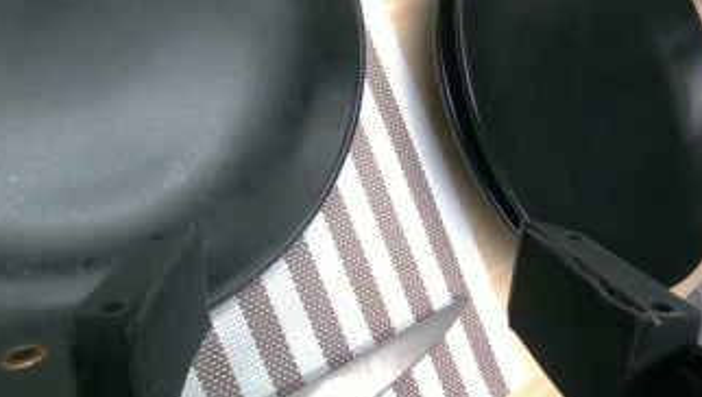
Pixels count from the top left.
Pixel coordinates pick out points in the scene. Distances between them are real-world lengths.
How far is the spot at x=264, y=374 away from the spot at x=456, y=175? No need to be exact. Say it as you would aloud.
One hundred twenty-seven millimetres.

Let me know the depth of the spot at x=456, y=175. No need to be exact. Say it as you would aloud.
Two hundred thirty millimetres.

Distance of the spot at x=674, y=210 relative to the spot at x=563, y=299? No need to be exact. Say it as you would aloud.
Two hundred thirty-eight millimetres.

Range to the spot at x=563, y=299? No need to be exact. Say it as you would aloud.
Eighty-seven millimetres.

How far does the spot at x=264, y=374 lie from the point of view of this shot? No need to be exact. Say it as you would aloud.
One hundred sixty-six millimetres.

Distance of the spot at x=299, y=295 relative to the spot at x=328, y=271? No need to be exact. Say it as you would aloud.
Fifteen millimetres.

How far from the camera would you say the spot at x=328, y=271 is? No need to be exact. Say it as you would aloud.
One hundred eighty-six millimetres.

